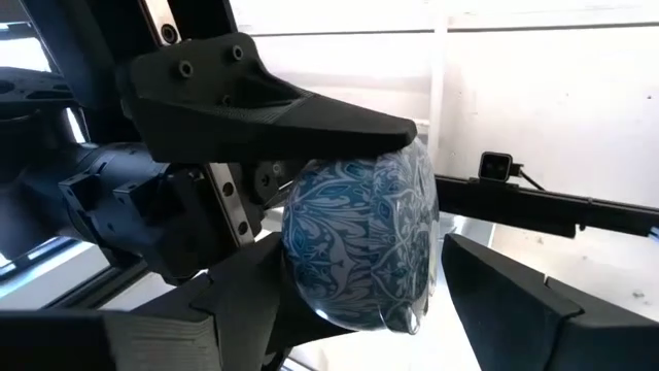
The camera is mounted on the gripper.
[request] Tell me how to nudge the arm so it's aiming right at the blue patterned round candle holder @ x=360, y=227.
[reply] Go 0.3 centimeters to the left and 1.6 centimeters up.
